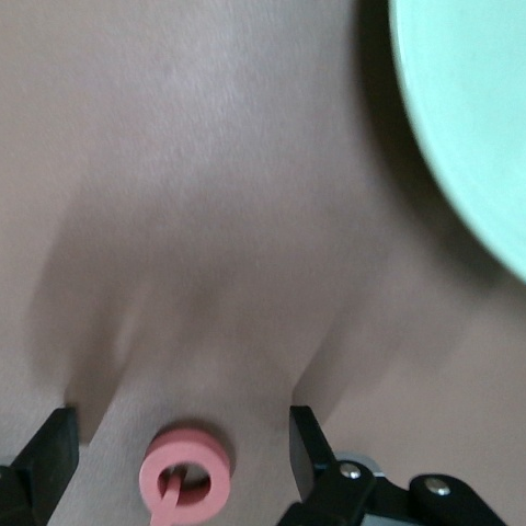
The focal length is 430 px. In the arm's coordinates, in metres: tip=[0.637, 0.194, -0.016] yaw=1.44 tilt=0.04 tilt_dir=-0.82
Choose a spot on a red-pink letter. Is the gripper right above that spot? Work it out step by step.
Red-pink letter: pixel (184, 478)
Where the gripper would land: (182, 419)
Offset right in the image ≈ 0.001 m
Offset up in the image ≈ -0.017 m
Image right, in the arm's axes = (cos(yaw), sin(yaw)) = (cos(1.44), sin(1.44)) = (0.130, 0.991)
Image up, in the arm's axes = (-sin(yaw), cos(yaw)) = (-0.991, 0.130)
Move = offset right × image right + offset up × image up = 0.001 × (0.130, 0.991) + (-0.017) × (-0.991, 0.130) = (0.017, -0.001) m
Target = tip + move = (0.637, 0.194) + (0.017, -0.001) = (0.654, 0.193) m
Distance to move = √(0.017² + (-0.001)²) = 0.017 m
Lined up (within 0.02 m)? 0.017 < 0.02, so yes
